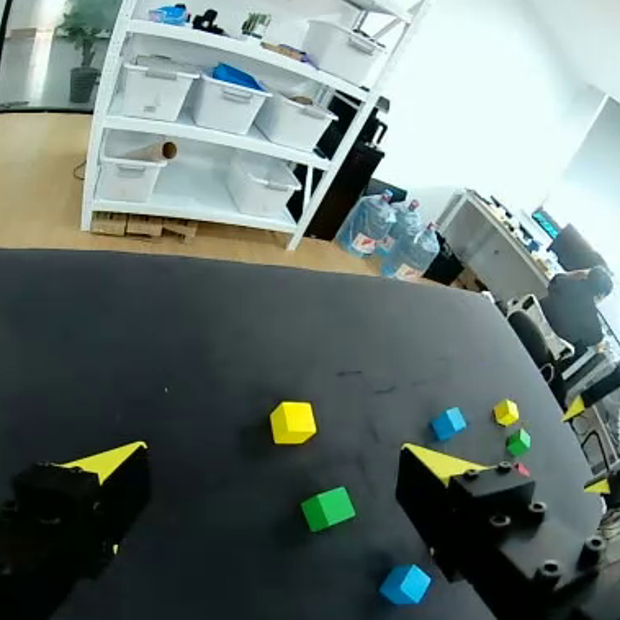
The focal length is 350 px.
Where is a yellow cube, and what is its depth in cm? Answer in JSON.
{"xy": [292, 417], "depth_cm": 30.0}
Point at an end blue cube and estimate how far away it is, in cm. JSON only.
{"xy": [447, 422], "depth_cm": 38.4}
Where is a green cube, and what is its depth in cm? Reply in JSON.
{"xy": [331, 507], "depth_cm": 25.4}
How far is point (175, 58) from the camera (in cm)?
124.3
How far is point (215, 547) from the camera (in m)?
0.225
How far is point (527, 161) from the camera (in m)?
2.294
